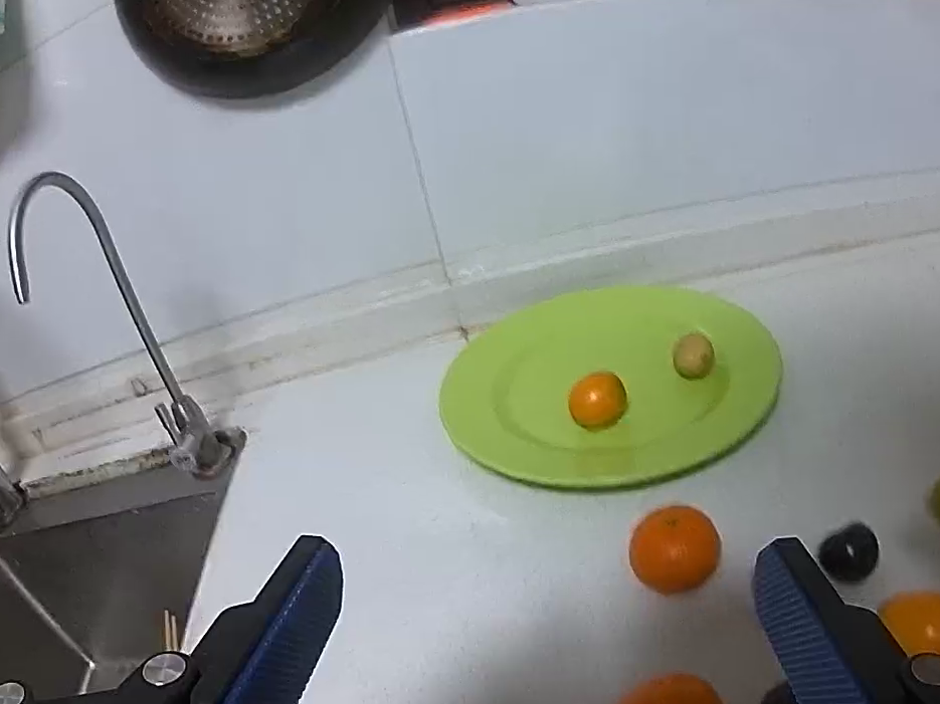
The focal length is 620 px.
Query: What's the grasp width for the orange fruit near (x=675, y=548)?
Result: 0.04 m
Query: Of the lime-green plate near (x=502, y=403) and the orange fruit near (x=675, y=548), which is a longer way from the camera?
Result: the lime-green plate
